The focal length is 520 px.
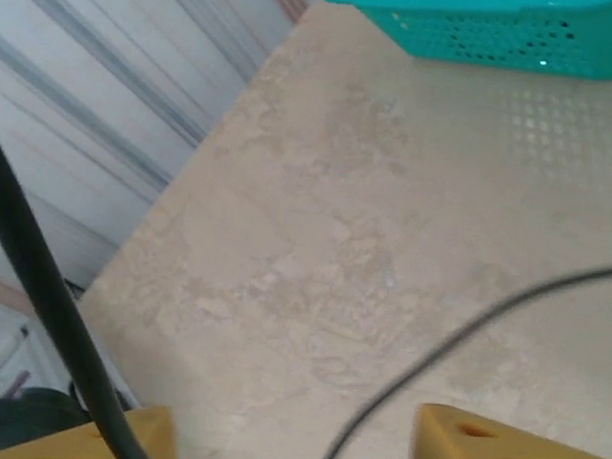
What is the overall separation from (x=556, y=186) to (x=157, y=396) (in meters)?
0.36

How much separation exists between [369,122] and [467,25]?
129mm

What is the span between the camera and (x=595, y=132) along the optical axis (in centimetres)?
35.7

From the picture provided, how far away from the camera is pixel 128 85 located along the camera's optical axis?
61.1 centimetres

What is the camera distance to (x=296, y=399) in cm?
37.6

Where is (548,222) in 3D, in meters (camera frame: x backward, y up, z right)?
(-0.343, 0.004, 0.160)

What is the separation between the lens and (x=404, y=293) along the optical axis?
373mm

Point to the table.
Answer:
(335, 195)

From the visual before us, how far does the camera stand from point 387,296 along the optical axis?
37.9 cm

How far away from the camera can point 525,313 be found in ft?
1.05

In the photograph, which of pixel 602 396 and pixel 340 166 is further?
pixel 340 166

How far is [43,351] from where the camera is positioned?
0.58 meters

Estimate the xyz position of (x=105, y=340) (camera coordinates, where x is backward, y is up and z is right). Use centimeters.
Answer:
(-53.2, -11.7, -21.1)

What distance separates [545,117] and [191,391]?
356 millimetres

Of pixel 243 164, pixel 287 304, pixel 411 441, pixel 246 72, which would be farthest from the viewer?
pixel 246 72

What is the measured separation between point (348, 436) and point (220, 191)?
303 mm

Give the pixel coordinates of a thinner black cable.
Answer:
(477,318)

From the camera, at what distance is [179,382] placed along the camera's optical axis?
17.54 inches
